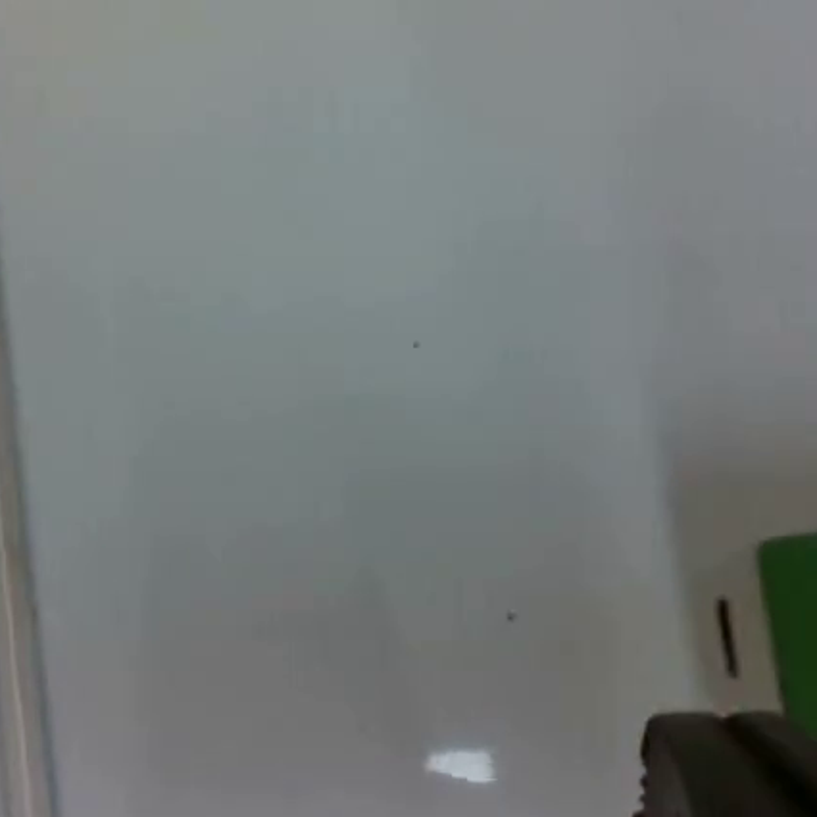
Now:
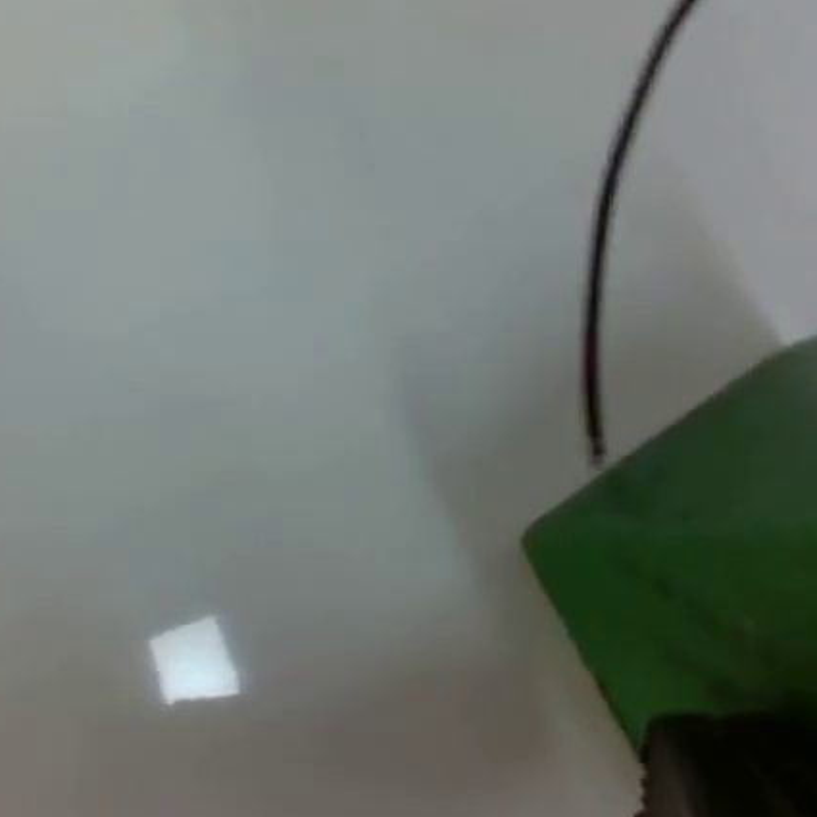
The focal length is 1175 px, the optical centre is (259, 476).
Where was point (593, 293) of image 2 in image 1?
out of view
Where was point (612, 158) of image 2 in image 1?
out of view
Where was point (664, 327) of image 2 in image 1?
out of view
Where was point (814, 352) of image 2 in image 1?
out of view
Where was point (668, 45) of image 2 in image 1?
out of view
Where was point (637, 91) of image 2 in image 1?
out of view
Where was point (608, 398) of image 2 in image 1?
out of view
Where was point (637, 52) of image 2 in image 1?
out of view
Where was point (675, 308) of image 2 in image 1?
out of view
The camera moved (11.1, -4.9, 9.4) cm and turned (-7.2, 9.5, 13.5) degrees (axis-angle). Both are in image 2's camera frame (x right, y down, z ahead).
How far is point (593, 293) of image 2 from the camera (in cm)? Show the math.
In image 1: out of view, so can't triangulate
Estimated depth ≈ 15.3 cm
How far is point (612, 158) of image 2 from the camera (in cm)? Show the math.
In image 1: out of view, so can't triangulate
Estimated depth ≈ 15.5 cm
